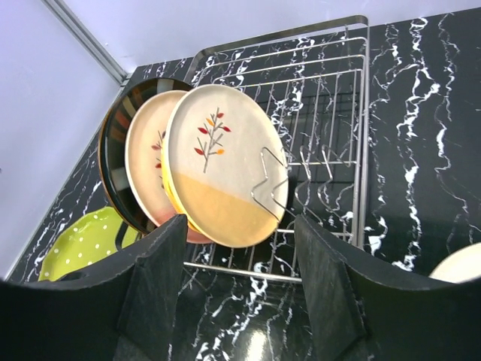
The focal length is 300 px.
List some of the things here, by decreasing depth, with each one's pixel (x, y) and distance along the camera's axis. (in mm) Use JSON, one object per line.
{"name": "metal dish rack", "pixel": [311, 81], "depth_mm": 564}
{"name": "green plate", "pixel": [91, 239], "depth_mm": 529}
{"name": "white plate", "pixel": [225, 160], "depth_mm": 366}
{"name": "white plate", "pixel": [146, 132], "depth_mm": 357}
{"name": "black bowl", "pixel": [111, 149], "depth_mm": 322}
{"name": "white plate", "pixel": [464, 265], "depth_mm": 308}

